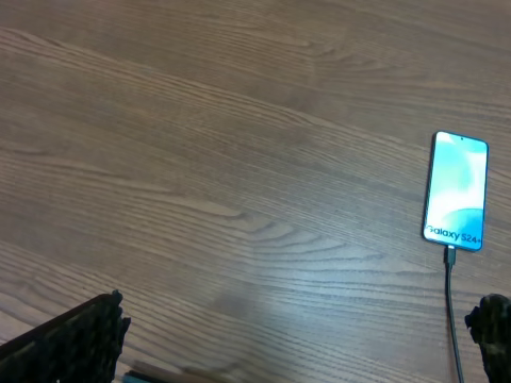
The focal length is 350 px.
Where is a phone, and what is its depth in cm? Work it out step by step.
Location: (456, 189)
Opposite edges: (428, 187), (485, 194)
Apparent span = √((485 − 428)² + (194 − 187)²) = 57 px
Actual span ≈ 7.5 cm
Depth = focal length × actual span / apparent span = 350 × 7.5 / 57 = 46.1 cm
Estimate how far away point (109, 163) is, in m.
0.449
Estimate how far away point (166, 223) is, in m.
0.429
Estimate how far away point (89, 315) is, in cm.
9.2
